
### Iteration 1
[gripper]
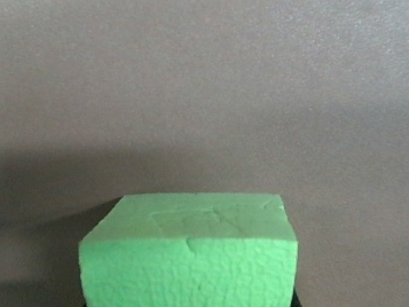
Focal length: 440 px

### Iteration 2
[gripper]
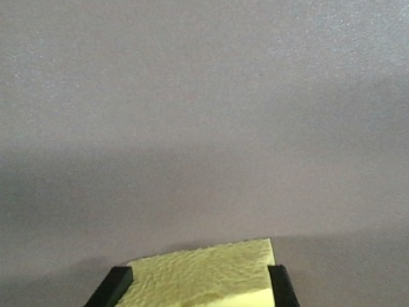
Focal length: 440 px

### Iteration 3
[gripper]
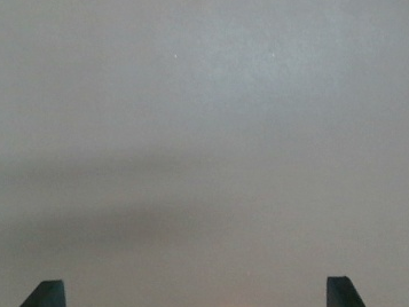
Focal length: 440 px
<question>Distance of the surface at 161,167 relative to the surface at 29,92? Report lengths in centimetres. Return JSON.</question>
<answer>{"result_cm": 20.8}</answer>
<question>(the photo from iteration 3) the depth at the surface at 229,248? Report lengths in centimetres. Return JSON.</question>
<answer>{"result_cm": 64.7}</answer>
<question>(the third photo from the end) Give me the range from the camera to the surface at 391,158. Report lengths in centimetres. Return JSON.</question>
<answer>{"result_cm": 17.3}</answer>
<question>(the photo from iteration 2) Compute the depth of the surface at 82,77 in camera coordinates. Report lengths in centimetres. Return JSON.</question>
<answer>{"result_cm": 17.9}</answer>
